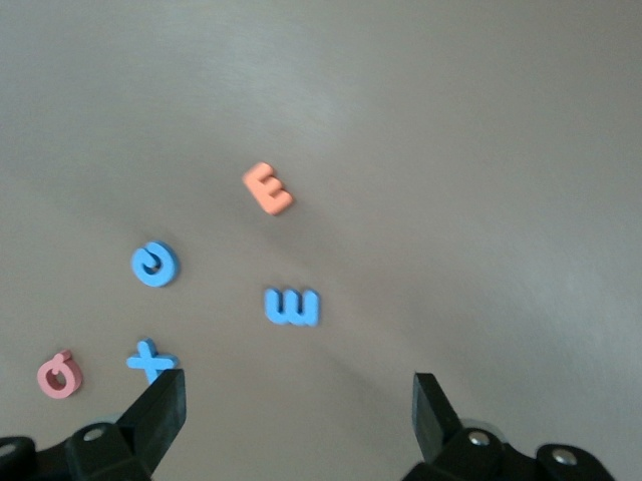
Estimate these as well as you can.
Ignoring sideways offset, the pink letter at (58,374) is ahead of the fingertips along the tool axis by 0.142 meters.
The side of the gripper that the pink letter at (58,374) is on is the left.
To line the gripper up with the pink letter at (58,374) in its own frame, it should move 0.205 meters to the left and 0.055 meters down.
